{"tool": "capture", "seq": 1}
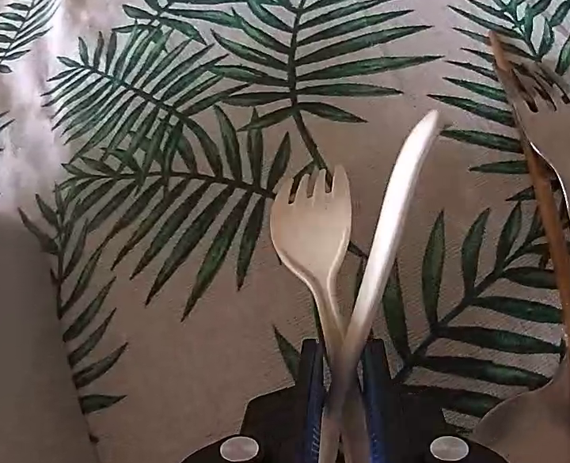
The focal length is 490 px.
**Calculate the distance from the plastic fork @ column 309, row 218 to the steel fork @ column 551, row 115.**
8.7 cm.

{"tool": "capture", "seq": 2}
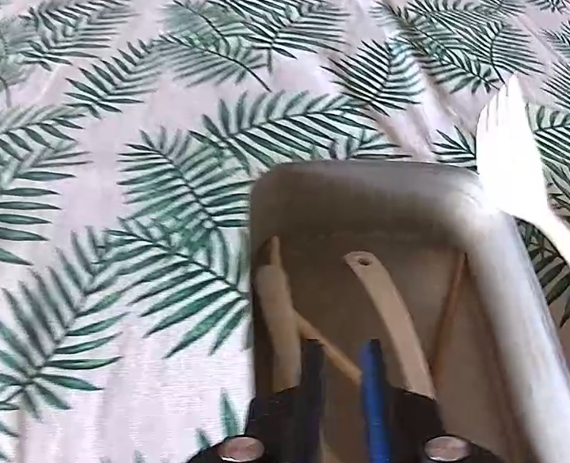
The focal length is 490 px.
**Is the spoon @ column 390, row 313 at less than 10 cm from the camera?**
Nope.

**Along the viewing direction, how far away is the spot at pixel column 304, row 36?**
39.8 cm.

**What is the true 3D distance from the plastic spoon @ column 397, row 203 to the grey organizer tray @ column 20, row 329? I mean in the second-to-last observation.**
12.4 cm.

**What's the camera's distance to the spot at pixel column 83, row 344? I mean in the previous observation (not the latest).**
15.8 cm.

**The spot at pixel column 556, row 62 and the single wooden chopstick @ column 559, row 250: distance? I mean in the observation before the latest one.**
8.6 cm.

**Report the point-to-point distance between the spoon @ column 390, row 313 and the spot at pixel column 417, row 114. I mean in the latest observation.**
18.3 cm.

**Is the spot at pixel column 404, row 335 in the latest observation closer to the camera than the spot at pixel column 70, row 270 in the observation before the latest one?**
Nope.

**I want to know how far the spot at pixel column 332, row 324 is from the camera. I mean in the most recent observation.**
22.8 cm.

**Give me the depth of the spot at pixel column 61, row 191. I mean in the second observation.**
27.7 cm.

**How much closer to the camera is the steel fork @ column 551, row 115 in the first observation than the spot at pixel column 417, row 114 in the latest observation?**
20.4 cm.

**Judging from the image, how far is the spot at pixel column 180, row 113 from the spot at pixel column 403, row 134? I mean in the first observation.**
8.8 cm.

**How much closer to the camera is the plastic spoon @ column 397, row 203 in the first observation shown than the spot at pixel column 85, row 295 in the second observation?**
9.3 cm.

